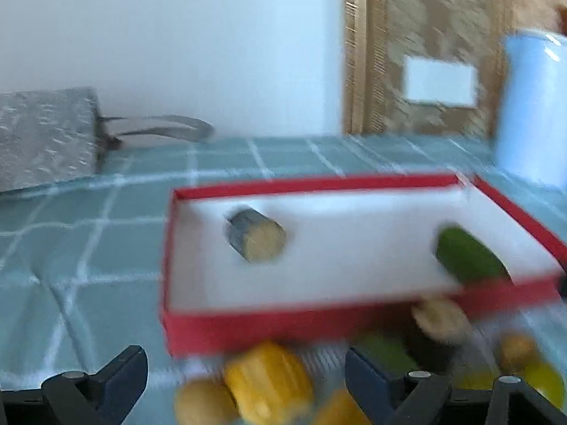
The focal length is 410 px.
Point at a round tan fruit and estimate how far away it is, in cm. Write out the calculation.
Pixel: (205, 408)
Edges: (176, 421), (231, 393)
Size in pixels = sqrt((231 - 176)^2 + (421 - 393)^2) = 62 px
Physical size ≈ 2.9 cm
Depth = focal length * physical size / size in pixels = 410 * 2.9 / 62 = 19.2 cm
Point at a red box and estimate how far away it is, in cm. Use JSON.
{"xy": [195, 328], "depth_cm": 22.0}
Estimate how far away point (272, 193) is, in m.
0.389
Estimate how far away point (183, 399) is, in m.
0.181
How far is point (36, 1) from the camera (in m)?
0.614
